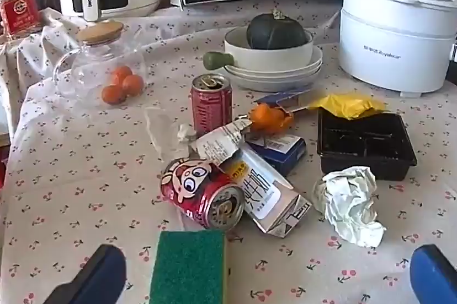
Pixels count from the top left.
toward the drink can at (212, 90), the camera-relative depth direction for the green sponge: farther
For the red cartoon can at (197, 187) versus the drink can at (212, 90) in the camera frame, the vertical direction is down.
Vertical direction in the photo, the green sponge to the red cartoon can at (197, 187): up.
